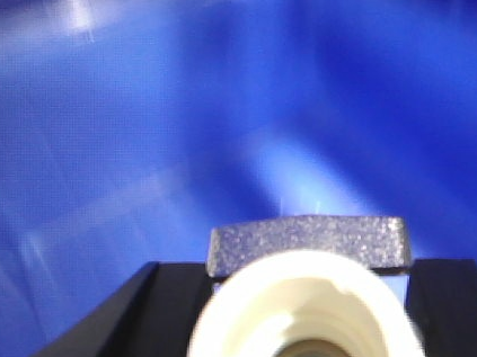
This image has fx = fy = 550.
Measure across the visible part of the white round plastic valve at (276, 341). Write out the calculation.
Physical size ≈ 3.7 cm
Endpoints: (191, 341), (420, 341)
Size in pixels = 420 - 191 = 229 px
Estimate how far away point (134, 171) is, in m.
0.457
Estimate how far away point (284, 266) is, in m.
0.099
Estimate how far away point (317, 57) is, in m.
0.483
